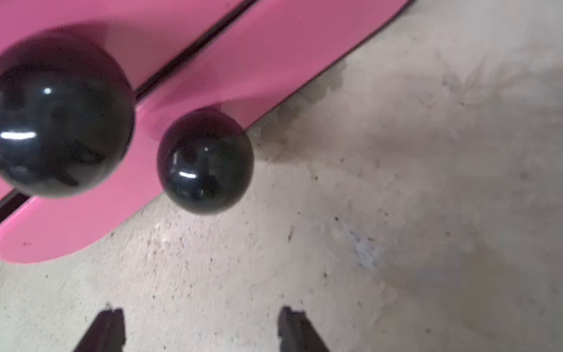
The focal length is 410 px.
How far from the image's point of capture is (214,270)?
16.6cm

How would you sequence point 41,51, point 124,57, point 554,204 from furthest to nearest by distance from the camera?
point 554,204 > point 124,57 > point 41,51

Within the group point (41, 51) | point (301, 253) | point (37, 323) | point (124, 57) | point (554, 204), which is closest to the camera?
point (41, 51)

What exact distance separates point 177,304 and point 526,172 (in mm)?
125

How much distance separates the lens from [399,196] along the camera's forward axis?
14.6cm

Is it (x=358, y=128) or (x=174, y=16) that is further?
(x=358, y=128)

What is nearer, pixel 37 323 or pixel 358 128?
pixel 358 128

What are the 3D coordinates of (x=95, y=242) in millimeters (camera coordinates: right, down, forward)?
(-82, 27, 174)

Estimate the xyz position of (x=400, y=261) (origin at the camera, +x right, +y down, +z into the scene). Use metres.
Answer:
(0.035, 0.023, 0.144)

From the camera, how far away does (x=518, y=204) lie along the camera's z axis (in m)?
0.14

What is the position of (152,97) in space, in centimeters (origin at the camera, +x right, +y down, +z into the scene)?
(-3.7, -2.1, 11.0)

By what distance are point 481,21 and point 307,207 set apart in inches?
3.17

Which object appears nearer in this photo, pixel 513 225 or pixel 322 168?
pixel 513 225

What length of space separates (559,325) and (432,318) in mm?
29

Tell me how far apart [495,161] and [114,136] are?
113 millimetres

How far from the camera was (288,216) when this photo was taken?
158mm

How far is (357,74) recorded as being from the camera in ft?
0.51

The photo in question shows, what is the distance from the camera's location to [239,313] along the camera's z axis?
0.16 m

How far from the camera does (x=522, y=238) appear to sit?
135mm

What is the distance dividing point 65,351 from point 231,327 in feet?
0.28

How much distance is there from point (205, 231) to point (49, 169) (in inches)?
4.00

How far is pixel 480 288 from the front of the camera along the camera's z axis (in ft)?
0.45

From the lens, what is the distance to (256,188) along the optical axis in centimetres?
16.4
